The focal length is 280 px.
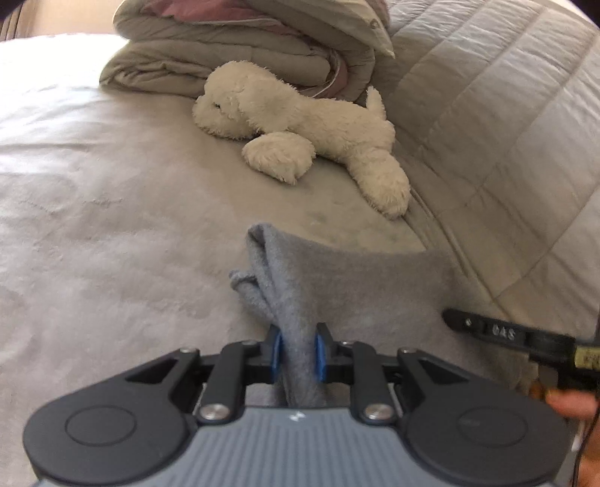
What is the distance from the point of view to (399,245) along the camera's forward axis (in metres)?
0.313

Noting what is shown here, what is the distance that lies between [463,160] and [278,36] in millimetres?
391

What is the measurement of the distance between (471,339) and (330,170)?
0.276 m

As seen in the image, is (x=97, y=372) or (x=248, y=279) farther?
(x=248, y=279)

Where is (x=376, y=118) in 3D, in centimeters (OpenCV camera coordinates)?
(11.5, -20.9, 35.3)

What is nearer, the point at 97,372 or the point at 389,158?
the point at 97,372

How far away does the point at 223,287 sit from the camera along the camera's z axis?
0.600ft

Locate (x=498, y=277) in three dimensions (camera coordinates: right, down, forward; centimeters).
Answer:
(25.7, 1.6, 28.9)

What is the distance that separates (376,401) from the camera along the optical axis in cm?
6.4

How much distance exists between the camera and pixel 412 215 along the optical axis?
363mm

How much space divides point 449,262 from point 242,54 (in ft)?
1.517

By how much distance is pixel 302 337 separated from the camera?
131 millimetres

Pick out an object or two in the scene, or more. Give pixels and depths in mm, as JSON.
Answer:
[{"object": "grey fleece garment", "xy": [356, 285], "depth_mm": 196}, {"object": "cream plush dog", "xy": [300, 124], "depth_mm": 320}, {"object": "folded beige duvet", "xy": [225, 56], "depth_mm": 373}]

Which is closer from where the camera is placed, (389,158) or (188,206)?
(188,206)

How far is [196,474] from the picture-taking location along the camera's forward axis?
39mm

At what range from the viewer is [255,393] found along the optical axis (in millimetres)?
137

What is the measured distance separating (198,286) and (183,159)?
0.160 metres

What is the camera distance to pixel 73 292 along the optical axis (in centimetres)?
13.0
